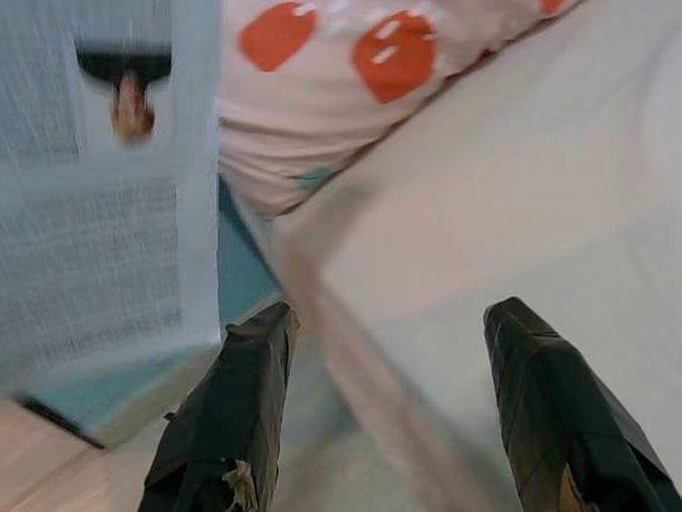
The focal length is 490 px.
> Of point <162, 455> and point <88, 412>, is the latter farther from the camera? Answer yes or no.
Yes
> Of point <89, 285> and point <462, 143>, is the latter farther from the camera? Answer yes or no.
Yes
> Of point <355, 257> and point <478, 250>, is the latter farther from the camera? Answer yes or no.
No
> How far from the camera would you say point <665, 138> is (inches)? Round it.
11 in
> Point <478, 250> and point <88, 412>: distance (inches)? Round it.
31 in
